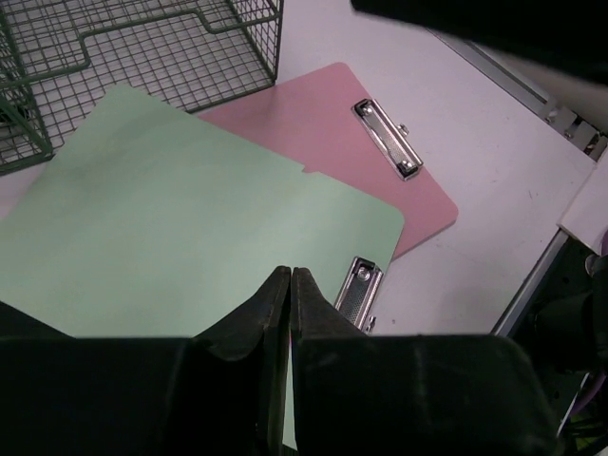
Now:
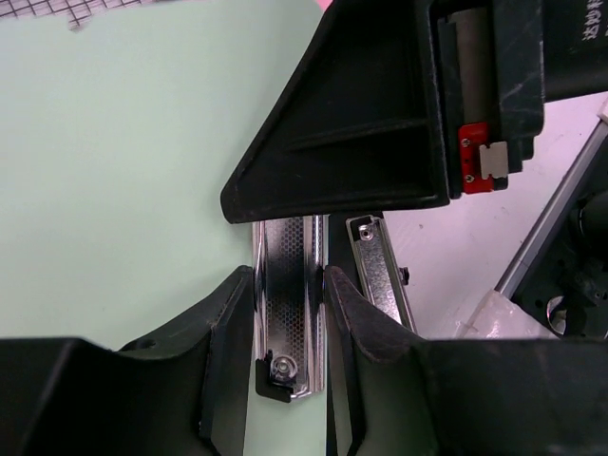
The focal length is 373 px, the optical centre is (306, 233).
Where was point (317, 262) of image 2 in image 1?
moved
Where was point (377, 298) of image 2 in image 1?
hidden
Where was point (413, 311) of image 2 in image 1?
hidden
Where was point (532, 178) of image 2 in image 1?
[495, 279]
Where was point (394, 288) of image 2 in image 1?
hidden
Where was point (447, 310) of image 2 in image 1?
hidden
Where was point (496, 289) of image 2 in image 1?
hidden
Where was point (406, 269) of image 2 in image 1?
hidden
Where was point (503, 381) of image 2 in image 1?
on the gripper
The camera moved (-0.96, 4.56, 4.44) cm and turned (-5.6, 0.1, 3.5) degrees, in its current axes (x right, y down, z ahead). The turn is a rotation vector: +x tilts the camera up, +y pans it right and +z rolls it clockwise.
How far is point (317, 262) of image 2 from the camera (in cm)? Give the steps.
Match in image 1: it moved, so can't triangulate
Depth by eye: about 15.0 cm
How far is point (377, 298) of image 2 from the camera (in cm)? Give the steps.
Match in image 1: hidden, so can't triangulate
Depth by eye: about 26.7 cm
